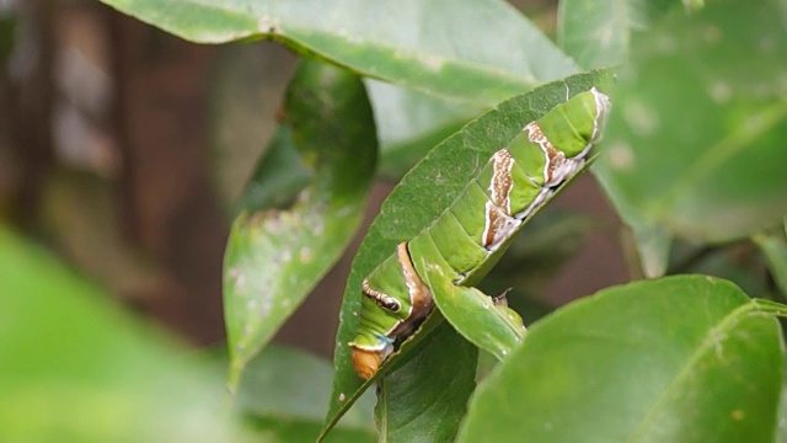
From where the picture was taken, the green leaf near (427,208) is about 17.1 cm away.
